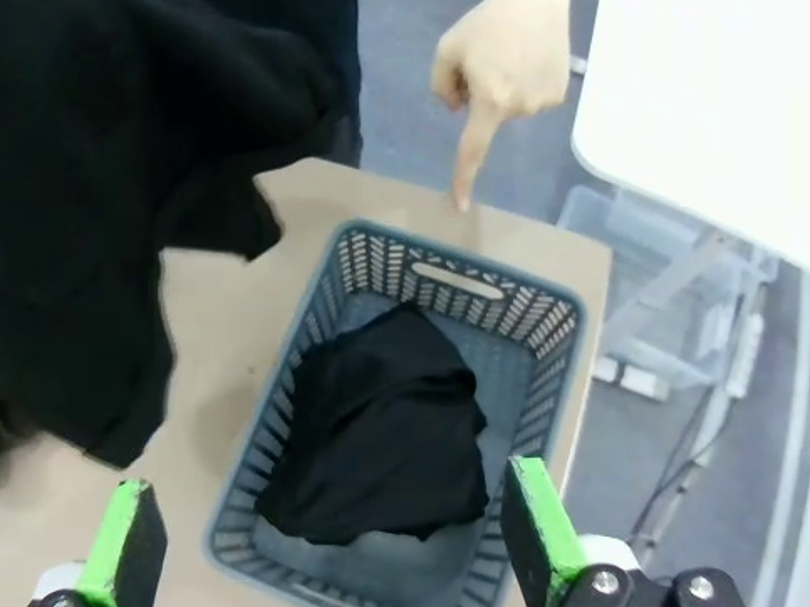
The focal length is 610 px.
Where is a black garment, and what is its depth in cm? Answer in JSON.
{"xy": [379, 456], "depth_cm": 43.9}
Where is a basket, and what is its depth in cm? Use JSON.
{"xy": [428, 594], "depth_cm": 51.5}
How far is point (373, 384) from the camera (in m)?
0.444
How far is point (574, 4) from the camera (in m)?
1.980
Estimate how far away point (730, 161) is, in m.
0.688
